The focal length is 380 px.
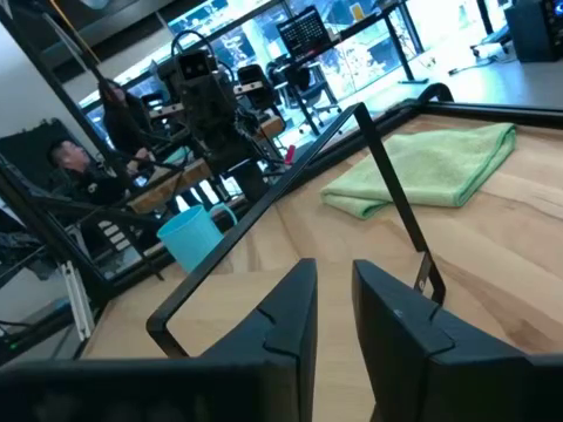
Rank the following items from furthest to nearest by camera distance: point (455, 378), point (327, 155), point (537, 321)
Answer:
1. point (327, 155)
2. point (537, 321)
3. point (455, 378)

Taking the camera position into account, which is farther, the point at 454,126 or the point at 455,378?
the point at 454,126

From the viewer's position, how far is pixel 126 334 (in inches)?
23.59

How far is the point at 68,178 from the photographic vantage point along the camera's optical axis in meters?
1.912

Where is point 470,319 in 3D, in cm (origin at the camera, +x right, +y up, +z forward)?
(14.3, -8.2, 27.9)

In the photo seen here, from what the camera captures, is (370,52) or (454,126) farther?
(370,52)

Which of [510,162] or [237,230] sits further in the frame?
[510,162]

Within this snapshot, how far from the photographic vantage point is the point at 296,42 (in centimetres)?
421.8

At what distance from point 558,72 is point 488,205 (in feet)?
10.606

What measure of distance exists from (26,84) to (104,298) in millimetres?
4374

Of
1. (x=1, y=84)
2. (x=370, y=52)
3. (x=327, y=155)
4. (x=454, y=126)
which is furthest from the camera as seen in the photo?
(x=370, y=52)

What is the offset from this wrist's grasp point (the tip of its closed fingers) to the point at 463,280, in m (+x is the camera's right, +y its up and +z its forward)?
(0.139, -0.042, 0.208)

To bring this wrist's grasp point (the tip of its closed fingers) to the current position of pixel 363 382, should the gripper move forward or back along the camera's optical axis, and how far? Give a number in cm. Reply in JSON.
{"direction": "forward", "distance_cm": 12.1}

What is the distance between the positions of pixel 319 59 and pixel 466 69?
1709 mm

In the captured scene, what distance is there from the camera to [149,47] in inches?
191.53

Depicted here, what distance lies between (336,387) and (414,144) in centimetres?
43.5

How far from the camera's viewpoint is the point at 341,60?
4710 millimetres

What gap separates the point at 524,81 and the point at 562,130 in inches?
124.71

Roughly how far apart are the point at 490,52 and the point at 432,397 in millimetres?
4773

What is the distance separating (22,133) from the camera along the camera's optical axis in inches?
167.54

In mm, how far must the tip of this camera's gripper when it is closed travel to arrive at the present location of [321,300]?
223

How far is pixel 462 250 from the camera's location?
1.147 ft

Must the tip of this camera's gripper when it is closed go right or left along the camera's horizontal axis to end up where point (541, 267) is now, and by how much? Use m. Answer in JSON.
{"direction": "right", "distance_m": 0.186}

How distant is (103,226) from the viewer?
0.830 metres

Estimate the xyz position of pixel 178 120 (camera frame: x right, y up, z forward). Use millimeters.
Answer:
(-146, 130, 556)

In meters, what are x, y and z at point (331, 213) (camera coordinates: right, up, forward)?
(0.075, -0.004, 0.570)

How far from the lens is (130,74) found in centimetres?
493.0
